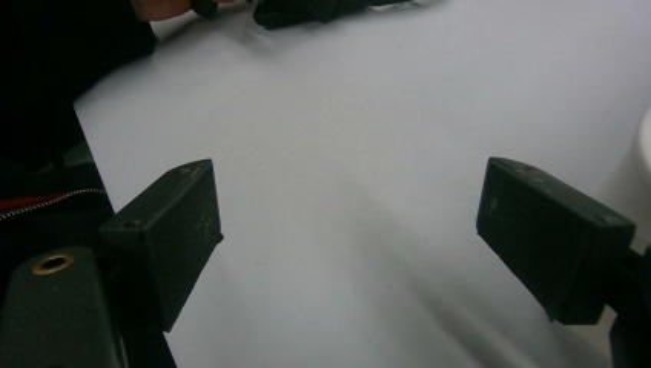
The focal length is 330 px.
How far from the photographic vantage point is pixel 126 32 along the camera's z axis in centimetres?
31.7

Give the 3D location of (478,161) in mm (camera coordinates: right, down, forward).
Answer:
(82, -12, 176)

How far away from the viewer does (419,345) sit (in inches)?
5.32

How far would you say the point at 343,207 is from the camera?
0.592 feet

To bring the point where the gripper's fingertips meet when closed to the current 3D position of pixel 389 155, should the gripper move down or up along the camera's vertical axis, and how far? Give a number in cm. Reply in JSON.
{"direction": "up", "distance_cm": 2.5}

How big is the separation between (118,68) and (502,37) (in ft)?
1.130

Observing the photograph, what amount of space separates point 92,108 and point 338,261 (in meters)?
0.278

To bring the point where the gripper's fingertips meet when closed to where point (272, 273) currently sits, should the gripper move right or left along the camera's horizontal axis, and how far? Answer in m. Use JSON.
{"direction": "left", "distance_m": 0.035}

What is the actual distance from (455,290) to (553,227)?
3.04 inches

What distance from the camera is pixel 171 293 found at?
0.075m

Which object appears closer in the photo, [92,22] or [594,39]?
[594,39]

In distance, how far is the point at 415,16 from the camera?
10.32 inches

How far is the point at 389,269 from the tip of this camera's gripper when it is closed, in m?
0.058

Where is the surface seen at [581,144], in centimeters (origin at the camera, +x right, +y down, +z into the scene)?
(13.0, -2.0, 16.7)

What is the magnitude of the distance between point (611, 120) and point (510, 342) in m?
0.129

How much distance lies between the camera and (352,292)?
0.154m

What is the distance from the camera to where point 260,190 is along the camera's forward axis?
0.660 feet

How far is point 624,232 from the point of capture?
65mm

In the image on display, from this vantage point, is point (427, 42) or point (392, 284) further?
point (427, 42)

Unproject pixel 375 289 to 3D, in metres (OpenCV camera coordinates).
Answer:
(0.024, 0.048, 0.153)

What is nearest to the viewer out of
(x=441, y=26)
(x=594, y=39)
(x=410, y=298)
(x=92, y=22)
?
(x=410, y=298)

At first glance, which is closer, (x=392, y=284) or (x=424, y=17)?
(x=392, y=284)

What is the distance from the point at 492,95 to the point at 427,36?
3.04 inches

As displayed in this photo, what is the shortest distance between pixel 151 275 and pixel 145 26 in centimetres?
34.1

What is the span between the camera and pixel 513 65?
209 millimetres

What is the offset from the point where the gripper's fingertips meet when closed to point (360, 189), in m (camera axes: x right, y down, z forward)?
(0.011, -0.006, 0.072)

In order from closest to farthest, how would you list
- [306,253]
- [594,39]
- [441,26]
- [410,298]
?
1. [410,298]
2. [306,253]
3. [594,39]
4. [441,26]
